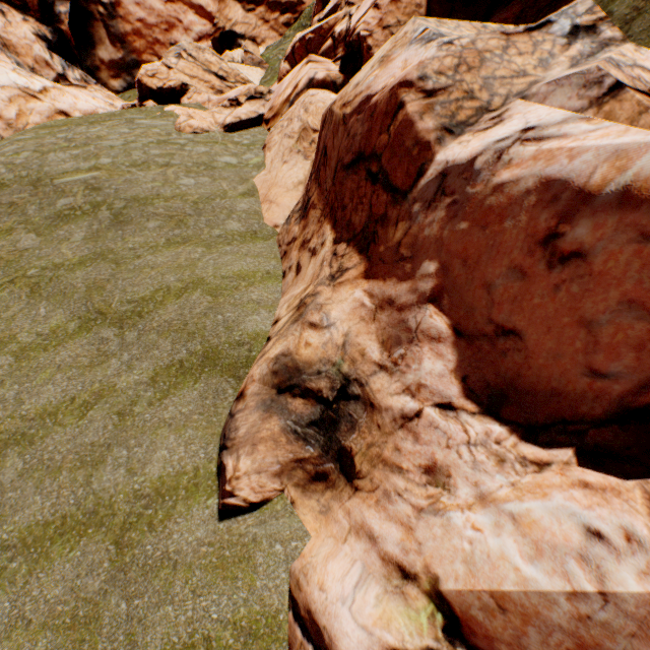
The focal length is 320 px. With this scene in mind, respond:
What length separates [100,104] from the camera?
26359 millimetres

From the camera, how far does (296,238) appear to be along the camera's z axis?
11.3 metres

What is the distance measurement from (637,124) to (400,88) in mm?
3959

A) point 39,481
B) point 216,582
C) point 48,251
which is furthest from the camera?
point 48,251

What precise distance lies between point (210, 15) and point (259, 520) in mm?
48137

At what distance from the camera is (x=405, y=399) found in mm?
6051

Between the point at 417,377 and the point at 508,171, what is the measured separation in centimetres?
357

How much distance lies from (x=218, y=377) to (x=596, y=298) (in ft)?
27.0

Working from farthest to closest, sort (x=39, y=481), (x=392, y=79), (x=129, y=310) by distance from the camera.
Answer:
1. (x=129, y=310)
2. (x=39, y=481)
3. (x=392, y=79)

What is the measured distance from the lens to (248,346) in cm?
920

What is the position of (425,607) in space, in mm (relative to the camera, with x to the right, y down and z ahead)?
(1437, 4063, 4668)

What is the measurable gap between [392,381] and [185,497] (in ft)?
17.2

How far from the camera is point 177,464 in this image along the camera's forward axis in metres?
7.70

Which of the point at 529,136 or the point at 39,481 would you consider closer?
the point at 529,136

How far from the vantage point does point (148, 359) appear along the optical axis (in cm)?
961

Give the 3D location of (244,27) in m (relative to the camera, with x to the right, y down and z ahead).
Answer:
(-8.65, -31.82, 34.81)

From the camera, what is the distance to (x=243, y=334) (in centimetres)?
943

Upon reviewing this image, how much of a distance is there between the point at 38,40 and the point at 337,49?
954 inches

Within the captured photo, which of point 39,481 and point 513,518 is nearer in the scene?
point 513,518

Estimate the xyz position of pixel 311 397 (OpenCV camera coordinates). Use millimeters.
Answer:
(-313, 1658, 7422)

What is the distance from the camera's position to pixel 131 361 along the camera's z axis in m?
9.69

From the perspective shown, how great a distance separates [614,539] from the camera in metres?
3.47

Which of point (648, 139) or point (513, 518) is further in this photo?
point (513, 518)
